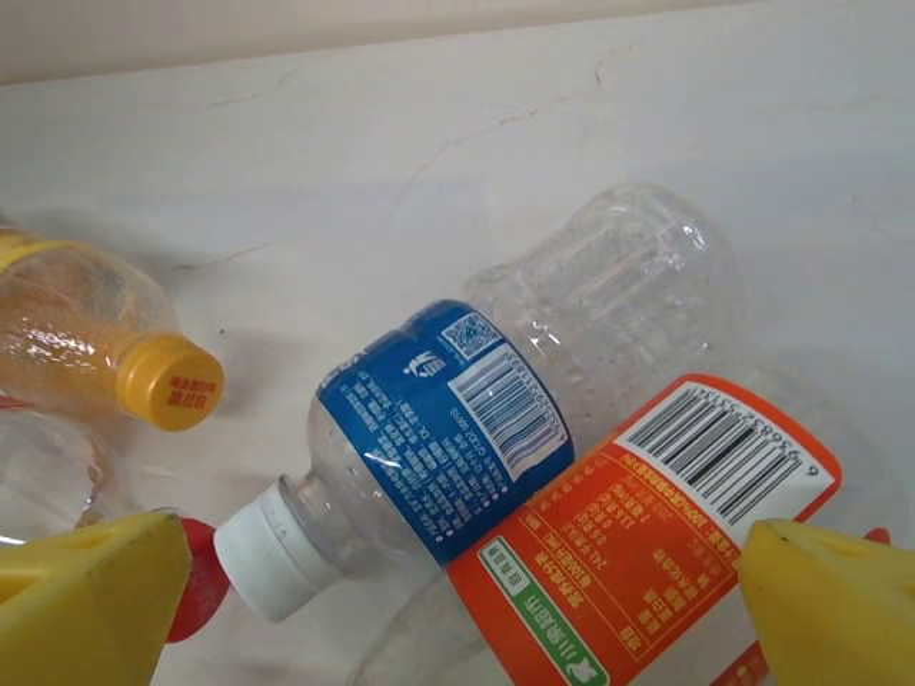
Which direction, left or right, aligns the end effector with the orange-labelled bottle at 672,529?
Right
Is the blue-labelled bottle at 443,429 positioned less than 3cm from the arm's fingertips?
No
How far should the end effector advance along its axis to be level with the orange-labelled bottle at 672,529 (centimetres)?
1.3cm
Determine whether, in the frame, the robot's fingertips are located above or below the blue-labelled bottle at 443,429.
Below
